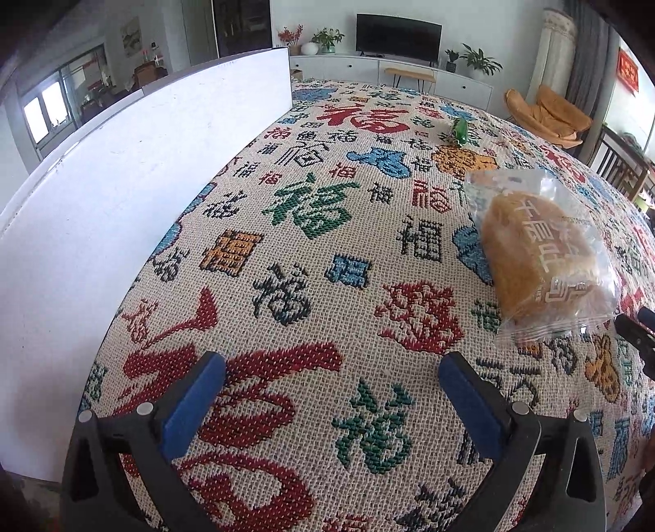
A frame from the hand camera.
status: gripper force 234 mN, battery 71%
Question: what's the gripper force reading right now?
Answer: 234 mN

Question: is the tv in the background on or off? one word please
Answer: off

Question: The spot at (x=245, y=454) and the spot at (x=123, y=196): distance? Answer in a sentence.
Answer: The vector from the spot at (x=245, y=454) to the spot at (x=123, y=196) has a length of 0.155 metres.

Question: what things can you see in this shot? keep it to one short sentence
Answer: there's a patterned cloth with chinese characters, a wrapped bread or cake, a small green item, gripper fingers, a tv, some plants and an orange-brown chair.

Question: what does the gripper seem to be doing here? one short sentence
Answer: it seems to be reaching over a covered surface to pick up items such as the wrapped bread.

